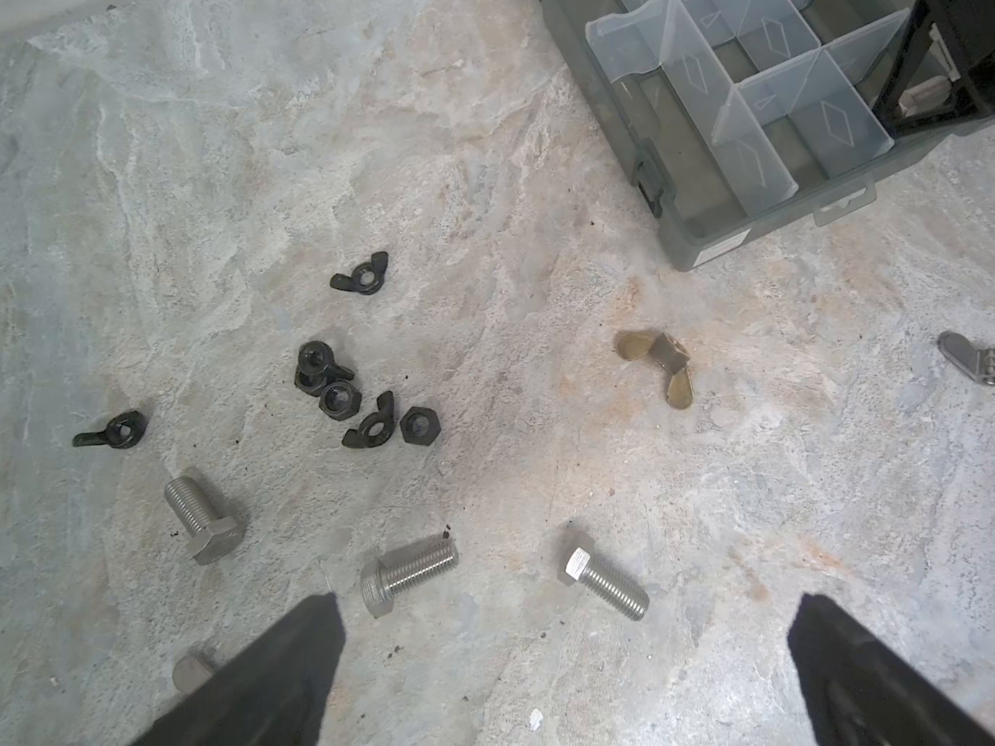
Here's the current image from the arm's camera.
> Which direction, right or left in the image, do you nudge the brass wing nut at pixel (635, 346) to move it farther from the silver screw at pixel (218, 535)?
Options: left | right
right
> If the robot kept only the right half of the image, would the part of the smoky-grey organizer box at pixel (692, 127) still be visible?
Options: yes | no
yes
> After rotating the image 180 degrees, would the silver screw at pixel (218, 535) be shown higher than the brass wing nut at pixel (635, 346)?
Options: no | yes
yes
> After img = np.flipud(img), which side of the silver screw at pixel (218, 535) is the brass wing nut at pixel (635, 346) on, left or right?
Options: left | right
right
